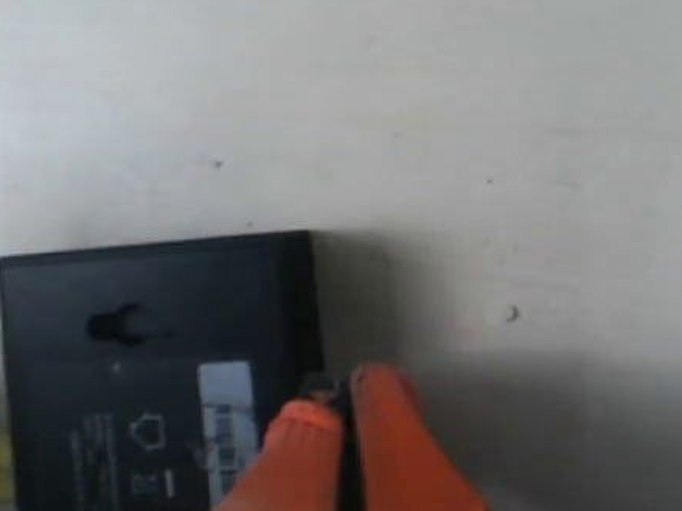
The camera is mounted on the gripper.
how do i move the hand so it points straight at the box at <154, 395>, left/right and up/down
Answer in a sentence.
Aiming the tool tip at the box at <154, 395> without moving forward requires 3.2cm left and 0.2cm up.

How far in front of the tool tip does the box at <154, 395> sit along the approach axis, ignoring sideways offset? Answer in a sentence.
Depth-wise, along the approach, the box at <154, 395> lies in front of the fingers by 0.6cm.

